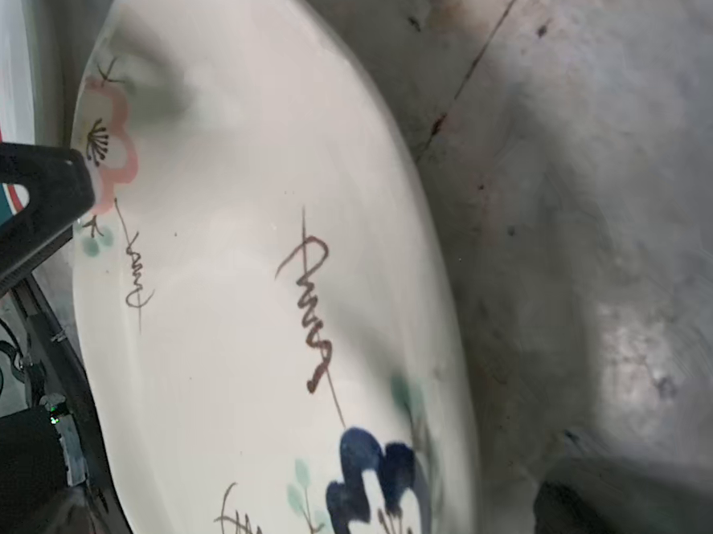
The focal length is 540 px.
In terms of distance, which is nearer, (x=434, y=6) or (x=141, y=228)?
(x=434, y=6)

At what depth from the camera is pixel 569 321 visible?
0.095m

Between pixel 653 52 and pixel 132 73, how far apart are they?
0.143 m

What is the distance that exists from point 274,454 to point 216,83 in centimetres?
9.6

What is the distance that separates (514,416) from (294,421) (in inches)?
2.39

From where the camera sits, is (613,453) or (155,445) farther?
(155,445)

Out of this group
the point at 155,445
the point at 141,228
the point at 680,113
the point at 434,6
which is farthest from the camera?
the point at 155,445

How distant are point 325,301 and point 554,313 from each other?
5.0 centimetres

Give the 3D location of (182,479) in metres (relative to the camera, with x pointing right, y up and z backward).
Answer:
(-0.063, -0.070, -0.197)

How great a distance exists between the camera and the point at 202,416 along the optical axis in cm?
18.1

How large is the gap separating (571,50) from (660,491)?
0.210 feet

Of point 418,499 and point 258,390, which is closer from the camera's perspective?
point 418,499

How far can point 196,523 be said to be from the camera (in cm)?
19.4

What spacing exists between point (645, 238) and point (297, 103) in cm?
6.9

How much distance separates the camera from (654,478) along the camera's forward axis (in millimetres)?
90

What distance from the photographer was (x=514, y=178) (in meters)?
0.096

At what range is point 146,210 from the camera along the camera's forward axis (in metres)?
0.179

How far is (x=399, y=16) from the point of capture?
106 mm

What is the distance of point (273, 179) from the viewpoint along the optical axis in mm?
131

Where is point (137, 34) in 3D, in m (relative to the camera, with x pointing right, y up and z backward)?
(-0.065, 0.065, -0.149)

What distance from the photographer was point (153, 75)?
0.155 m

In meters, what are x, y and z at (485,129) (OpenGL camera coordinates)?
(0.023, 0.024, -0.098)

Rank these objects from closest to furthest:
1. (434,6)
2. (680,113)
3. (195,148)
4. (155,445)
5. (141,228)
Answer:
(680,113) → (434,6) → (195,148) → (141,228) → (155,445)
